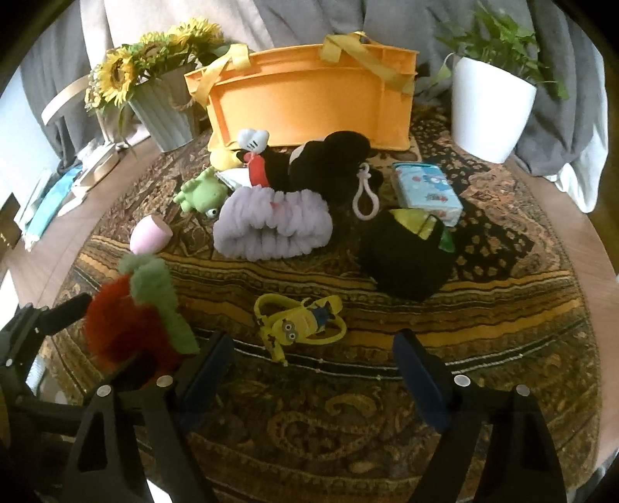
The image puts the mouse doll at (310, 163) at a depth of 181 millimetres.
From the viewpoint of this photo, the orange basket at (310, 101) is 237 millimetres away.
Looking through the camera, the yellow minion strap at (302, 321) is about 123 millimetres away.
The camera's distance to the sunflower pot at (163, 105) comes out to 286 millimetres.
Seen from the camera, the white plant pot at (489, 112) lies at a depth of 208 millimetres.
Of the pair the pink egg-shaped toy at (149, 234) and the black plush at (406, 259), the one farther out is the pink egg-shaped toy.
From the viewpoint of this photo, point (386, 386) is 125 millimetres away.
